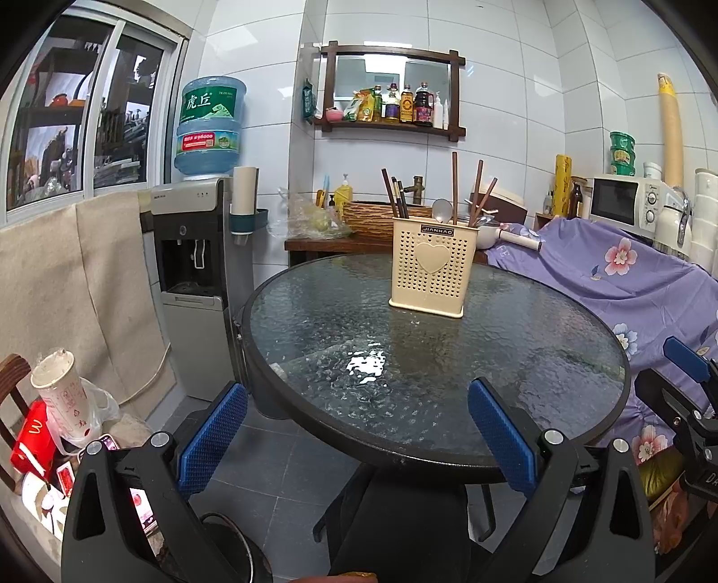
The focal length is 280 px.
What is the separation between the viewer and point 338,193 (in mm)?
1295

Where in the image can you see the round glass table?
(314, 314)

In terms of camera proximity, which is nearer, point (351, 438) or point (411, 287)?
point (351, 438)

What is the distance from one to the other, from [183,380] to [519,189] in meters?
1.999

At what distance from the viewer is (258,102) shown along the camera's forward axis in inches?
33.44

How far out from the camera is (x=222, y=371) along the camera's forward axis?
1.007m

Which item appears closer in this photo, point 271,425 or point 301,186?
point 271,425

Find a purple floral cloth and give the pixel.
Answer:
(628, 278)

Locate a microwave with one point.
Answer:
[624,202]

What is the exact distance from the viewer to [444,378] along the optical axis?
30.3 centimetres

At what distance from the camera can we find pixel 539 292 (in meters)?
0.610

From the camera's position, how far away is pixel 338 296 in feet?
1.711

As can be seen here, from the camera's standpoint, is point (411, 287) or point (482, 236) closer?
point (411, 287)

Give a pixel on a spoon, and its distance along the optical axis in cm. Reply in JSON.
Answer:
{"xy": [442, 210], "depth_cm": 41.9}

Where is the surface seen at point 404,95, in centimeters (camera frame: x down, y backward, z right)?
(-102.3, -107.3, 22.5)

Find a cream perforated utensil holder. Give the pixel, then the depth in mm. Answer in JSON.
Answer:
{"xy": [433, 267], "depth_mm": 433}

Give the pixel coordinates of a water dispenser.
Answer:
(198, 269)

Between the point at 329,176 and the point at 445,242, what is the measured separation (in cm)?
111.1

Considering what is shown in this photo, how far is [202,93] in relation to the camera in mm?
626

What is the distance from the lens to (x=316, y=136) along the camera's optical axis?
1254 millimetres

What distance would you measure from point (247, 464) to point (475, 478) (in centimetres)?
92.8

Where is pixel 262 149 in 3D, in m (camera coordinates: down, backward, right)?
(-0.612, -0.933, -0.384)

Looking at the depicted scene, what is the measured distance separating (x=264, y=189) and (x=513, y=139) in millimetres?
1336
